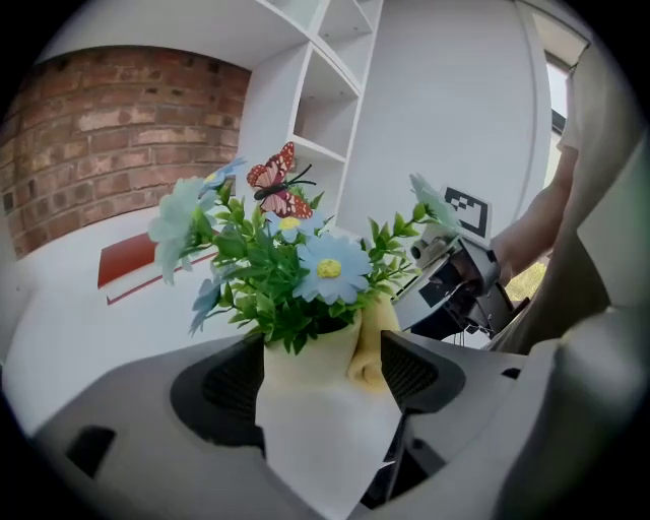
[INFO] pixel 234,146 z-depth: 17 in
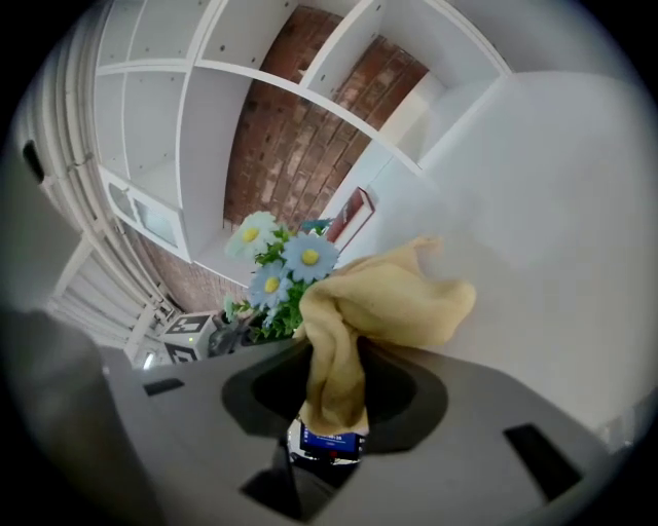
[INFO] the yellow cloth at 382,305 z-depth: 4 in
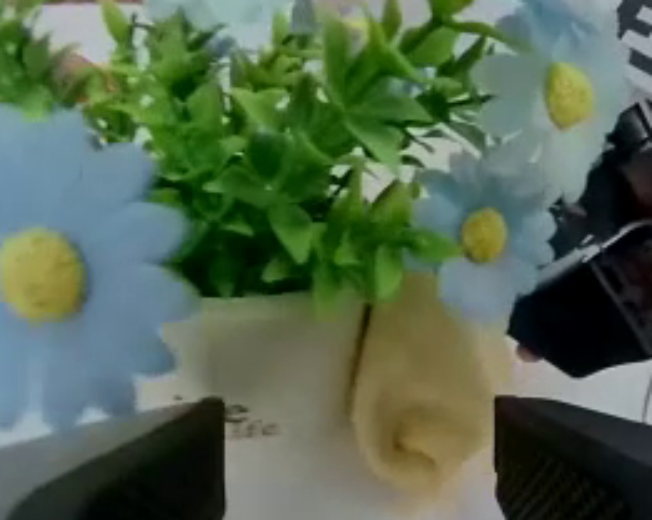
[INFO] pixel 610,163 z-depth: 4 in
